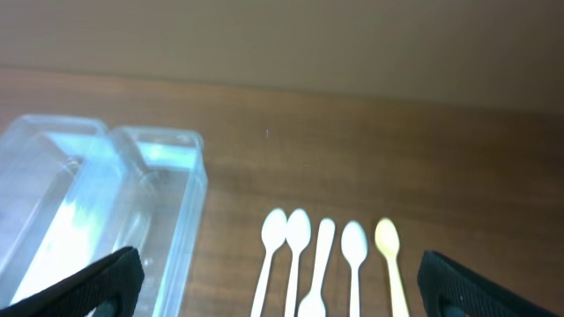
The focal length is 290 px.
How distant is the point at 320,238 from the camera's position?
0.416m

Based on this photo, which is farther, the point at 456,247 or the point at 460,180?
the point at 460,180

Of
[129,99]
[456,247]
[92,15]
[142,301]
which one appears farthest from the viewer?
[129,99]

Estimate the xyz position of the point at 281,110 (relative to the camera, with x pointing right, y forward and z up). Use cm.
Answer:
(0.4, 55.5, 9.1)

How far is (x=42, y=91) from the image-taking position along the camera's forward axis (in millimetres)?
562

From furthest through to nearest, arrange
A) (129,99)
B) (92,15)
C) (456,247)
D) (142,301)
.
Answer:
(129,99) → (92,15) → (456,247) → (142,301)

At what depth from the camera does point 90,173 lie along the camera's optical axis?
46.1 cm

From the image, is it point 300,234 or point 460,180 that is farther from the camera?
point 460,180

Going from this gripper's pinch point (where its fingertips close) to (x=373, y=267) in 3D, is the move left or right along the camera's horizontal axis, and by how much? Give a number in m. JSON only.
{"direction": "right", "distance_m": 0.132}

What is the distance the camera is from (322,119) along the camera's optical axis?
0.547 meters

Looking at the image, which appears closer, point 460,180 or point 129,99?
point 460,180

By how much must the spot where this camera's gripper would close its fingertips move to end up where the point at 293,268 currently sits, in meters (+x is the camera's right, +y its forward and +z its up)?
(0.019, 0.298, -0.118)

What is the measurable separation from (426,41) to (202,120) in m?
0.409

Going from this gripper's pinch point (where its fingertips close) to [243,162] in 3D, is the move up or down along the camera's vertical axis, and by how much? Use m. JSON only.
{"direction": "up", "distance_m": 0.026}

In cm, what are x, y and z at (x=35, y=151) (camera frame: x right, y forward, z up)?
(-36.6, 42.4, 0.8)

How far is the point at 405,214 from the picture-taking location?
444mm

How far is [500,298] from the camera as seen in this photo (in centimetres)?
6.3

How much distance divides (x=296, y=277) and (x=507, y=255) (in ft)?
1.022

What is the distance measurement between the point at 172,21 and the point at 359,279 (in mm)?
497

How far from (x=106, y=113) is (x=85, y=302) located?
0.559 meters

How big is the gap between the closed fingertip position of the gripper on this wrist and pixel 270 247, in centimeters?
32.6

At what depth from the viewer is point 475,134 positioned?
53.9 cm

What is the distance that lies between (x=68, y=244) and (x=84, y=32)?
1.211ft

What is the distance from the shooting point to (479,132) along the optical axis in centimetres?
54.2

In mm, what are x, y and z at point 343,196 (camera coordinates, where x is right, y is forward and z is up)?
(102, 457, -63)

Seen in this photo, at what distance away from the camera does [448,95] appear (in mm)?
557

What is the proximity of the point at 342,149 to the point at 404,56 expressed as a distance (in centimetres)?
19.1
